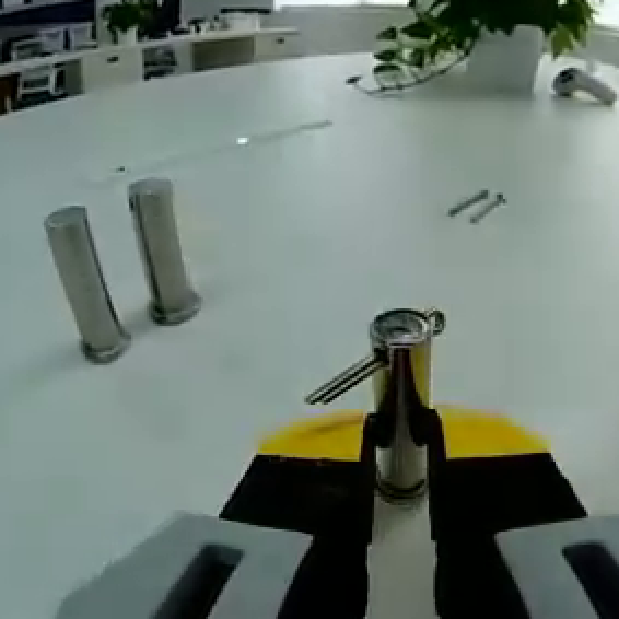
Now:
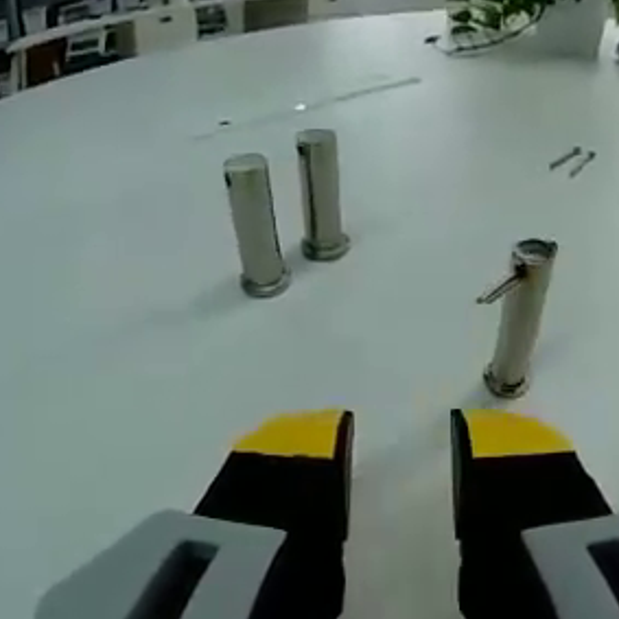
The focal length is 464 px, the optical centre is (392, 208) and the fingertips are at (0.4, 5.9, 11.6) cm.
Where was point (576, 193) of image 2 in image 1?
[480, 241]
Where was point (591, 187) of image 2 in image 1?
[501, 233]
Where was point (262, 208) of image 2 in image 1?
[88, 267]
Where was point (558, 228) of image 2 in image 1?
[446, 285]
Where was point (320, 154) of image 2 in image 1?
[156, 207]
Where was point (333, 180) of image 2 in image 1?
[171, 235]
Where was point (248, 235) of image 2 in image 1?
[78, 297]
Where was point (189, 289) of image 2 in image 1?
[42, 350]
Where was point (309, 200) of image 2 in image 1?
[147, 257]
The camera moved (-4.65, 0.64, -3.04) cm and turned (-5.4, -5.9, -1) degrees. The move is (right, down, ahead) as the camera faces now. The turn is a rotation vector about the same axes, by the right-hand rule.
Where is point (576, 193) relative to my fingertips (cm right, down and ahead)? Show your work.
In image 1: (480, 241)
Lens distortion: too large to triangulate
Depth ≈ 30.6 cm
Right of the camera ≈ 12.8 cm
Down from the camera ≈ -1.0 cm
Offset = (right, down, depth) - fingertips = (12.8, -1.0, 30.6) - (0.4, 5.9, 11.6) = (12.4, -6.9, 19.0) cm
Would closing now pinch that exact spot? no
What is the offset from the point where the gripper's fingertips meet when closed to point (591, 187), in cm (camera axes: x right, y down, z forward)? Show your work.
In image 1: (501, 233)
Lens distortion: too large to triangulate
Depth ≈ 31.6 cm
Right of the camera ≈ 14.5 cm
Down from the camera ≈ -1.5 cm
Offset = (right, down, depth) - fingertips = (14.5, -1.5, 31.6) - (0.4, 5.9, 11.6) = (14.1, -7.4, 20.0) cm
Would closing now pinch that exact spot? no
